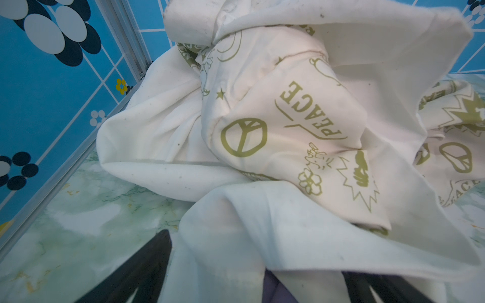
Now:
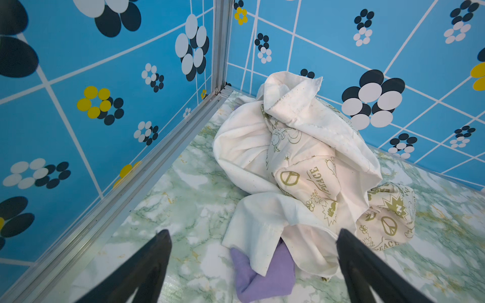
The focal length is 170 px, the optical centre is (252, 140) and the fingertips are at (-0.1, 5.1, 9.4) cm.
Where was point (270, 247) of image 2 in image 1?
out of view
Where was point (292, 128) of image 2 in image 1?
[222, 37]
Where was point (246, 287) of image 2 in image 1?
out of view
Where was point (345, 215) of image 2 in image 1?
[392, 169]
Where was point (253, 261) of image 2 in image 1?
out of view
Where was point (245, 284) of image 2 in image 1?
out of view
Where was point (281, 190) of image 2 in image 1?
[241, 173]
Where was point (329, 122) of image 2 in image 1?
out of view
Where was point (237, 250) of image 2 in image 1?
out of view
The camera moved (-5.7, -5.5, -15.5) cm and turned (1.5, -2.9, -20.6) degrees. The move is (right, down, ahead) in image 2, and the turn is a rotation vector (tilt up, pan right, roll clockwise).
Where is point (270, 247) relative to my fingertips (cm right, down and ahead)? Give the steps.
Same point in image 1: out of view, so can't triangulate
Estimated depth ~ 23.9 cm
Right of the camera ~ 2.5 cm
Down from the camera ~ 14.2 cm
From the fingertips = (right, down, depth) - fingertips = (2.5, 14.2, 23.9) - (-0.1, 5.1, 9.4) = (2.6, 9.1, 14.5) cm
Between the fingers? no
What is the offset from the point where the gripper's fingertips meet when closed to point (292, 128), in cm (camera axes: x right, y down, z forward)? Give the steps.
Same point in image 1: (222, 37)
Lens distortion: small
Corrected for the turn = (222, 37) rotated by (-1.5, 2.9, 20.6) degrees = (268, 41)
Shift in y = 41 - 128 = -87 px
Pixels from centre = 41 - 140 = -99 px
Depth = (focal length * move down - pixels from centre * move ahead) / shift = (170 * (-5.5) - (-99) * (-15.5)) / (-87) = (-935 - 1534.5) / (-87) = -2469.5 / (-87) = 28.4 cm
Right of the camera = (x - centre x) * depth / focal length = (292 - 252) * 28.4 / 170 = 6.7 cm
Down from the camera = (y - centre y) * depth / focal length = (128 - 140) * 28.4 / 170 = -2.0 cm
From the fingertips = (right, down, depth) - fingertips = (6.7, -2.0, 28.4) - (-0.1, 5.1, 9.4) = (6.8, -7.1, 19.0) cm
Between the fingers? no
